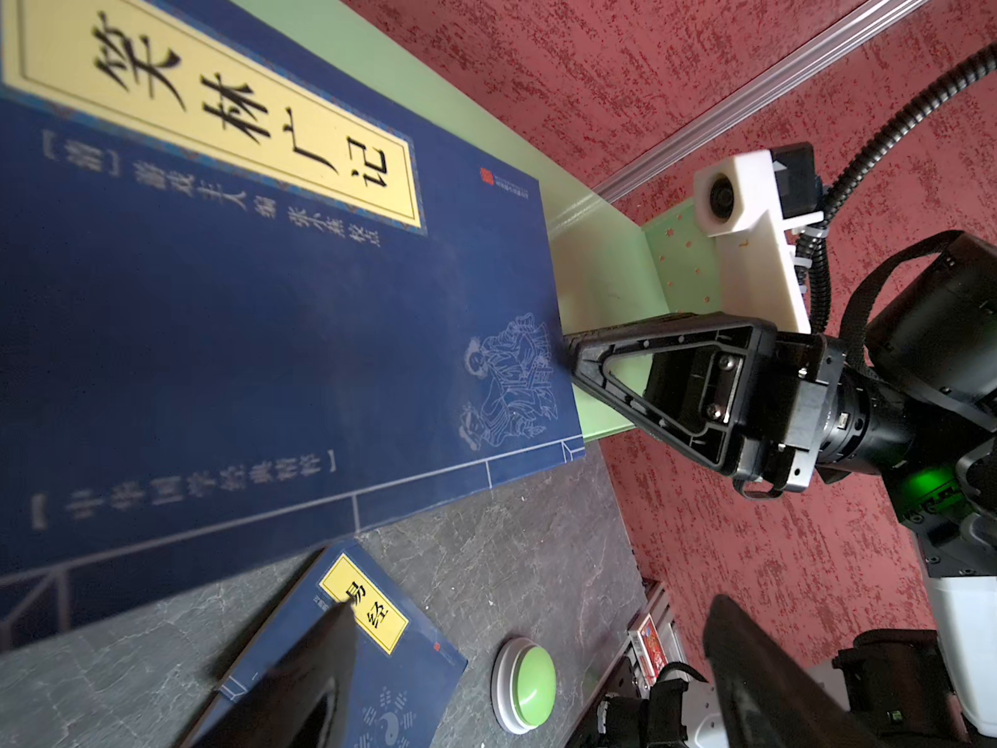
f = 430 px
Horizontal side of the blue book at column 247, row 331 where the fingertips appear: right
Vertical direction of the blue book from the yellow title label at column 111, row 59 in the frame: down
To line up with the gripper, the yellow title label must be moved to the right in this image.
